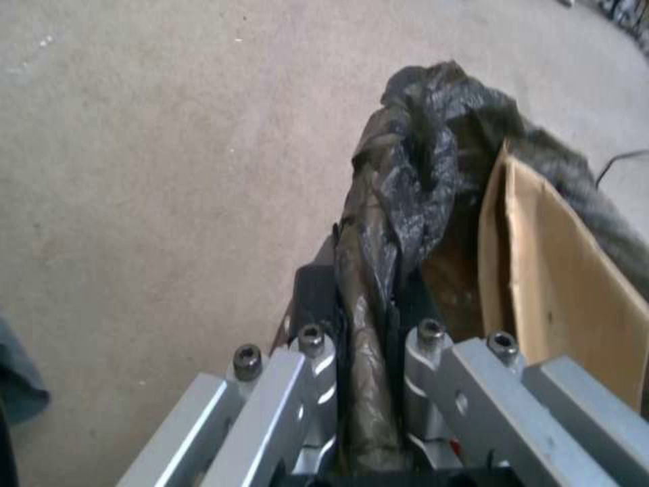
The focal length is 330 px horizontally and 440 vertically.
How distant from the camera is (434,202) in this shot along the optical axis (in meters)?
0.127

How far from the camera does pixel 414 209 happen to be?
0.123 m

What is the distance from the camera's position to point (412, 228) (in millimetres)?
120
